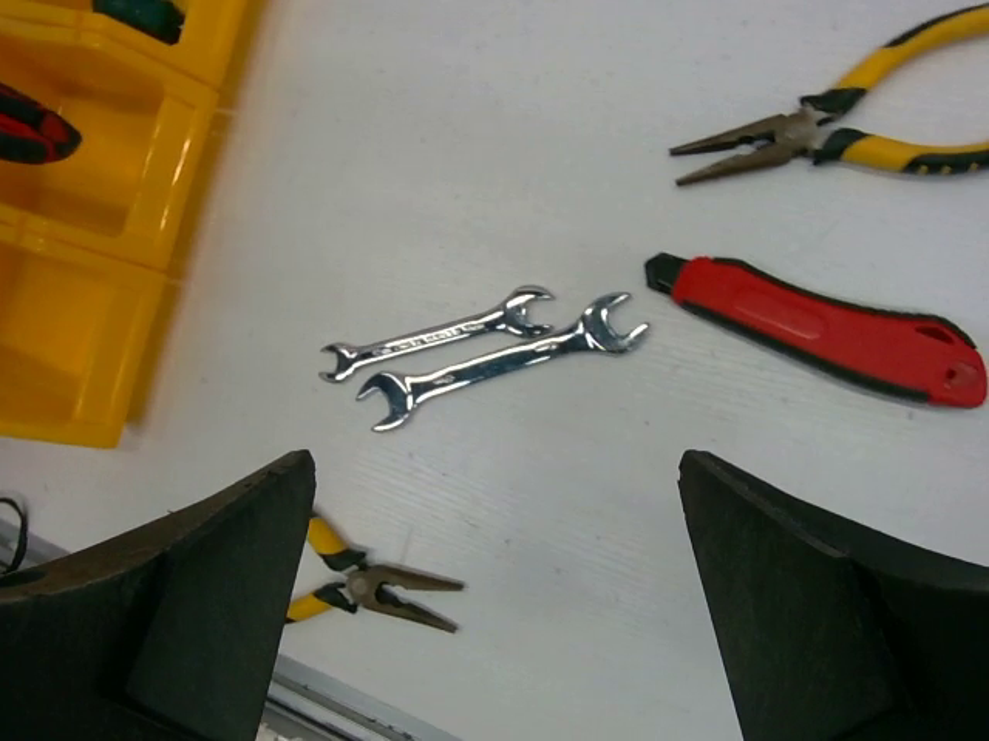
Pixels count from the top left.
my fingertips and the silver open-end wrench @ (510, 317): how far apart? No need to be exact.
199mm
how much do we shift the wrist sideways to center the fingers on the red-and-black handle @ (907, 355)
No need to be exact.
right by 183mm
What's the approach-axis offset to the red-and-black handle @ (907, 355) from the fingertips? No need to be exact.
101mm
